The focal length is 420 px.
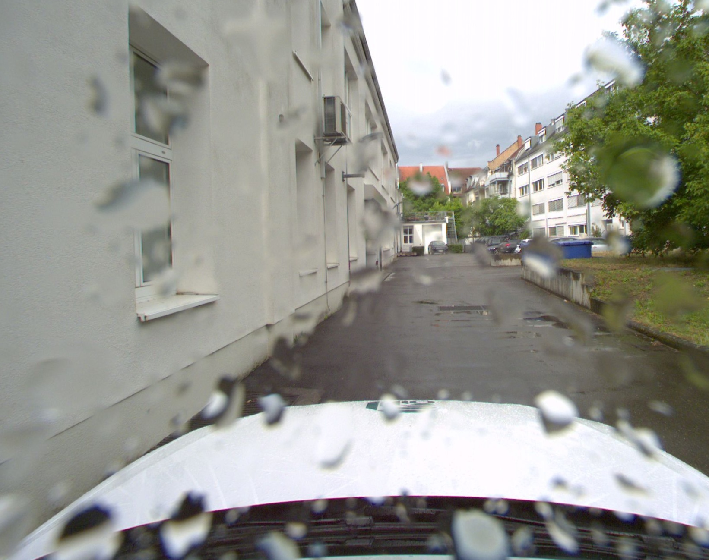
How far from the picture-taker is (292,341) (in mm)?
6400

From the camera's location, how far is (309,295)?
25.4 ft

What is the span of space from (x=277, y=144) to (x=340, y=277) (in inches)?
204

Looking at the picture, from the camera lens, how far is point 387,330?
7590mm

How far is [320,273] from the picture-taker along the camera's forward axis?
8572mm

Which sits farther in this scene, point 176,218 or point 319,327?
point 319,327

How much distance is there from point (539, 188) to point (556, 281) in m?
46.2

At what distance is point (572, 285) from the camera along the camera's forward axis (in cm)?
973

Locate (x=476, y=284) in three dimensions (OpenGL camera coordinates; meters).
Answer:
(4.16, -0.17, -13.92)

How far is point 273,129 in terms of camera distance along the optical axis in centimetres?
568

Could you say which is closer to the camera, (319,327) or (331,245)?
(319,327)

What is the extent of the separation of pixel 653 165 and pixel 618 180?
107 centimetres

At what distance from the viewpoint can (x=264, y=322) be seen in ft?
18.4

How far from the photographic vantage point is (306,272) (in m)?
7.36

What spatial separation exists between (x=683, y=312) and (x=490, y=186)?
2675 inches

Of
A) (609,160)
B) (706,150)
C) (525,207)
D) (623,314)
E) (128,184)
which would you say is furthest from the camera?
(525,207)

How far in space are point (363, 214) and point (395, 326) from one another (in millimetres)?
8705

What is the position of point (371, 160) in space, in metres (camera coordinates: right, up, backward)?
(0.92, 6.13, -21.26)

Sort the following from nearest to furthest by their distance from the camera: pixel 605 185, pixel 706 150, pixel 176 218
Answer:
pixel 176 218 < pixel 706 150 < pixel 605 185

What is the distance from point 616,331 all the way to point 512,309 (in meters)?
2.43

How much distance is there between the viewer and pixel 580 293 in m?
9.20

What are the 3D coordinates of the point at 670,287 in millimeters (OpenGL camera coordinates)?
(6318, -156, -7863)
